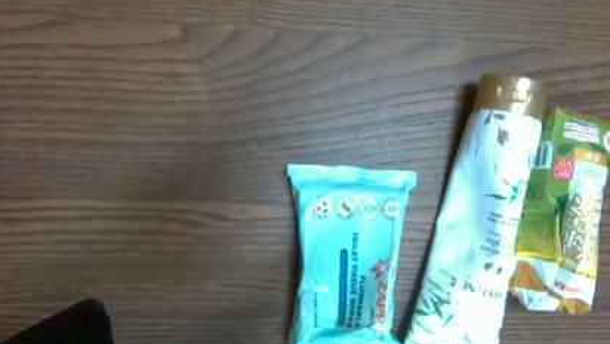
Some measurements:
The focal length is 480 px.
Depth reading at the surface at (x=111, y=169)?
A) 7.1 inches B) 13.2 inches
B) 13.2 inches
The surface at (x=601, y=103) is how far from the camera?
A) 22.0 inches B) 5.5 inches C) 8.8 inches D) 13.9 inches
D) 13.9 inches
Range to the surface at (x=5, y=178)?
A) 27.0 inches B) 13.1 inches C) 6.4 inches
B) 13.1 inches
What's the straight distance from the surface at (x=111, y=169) over to the surface at (x=317, y=48)?
A) 14.1 inches B) 6.4 inches
B) 6.4 inches
Determine the distance from the surface at (x=12, y=229) to the surface at (x=601, y=103).
A) 9.0 inches B) 17.0 inches C) 32.0 inches D) 60.4 inches
B) 17.0 inches
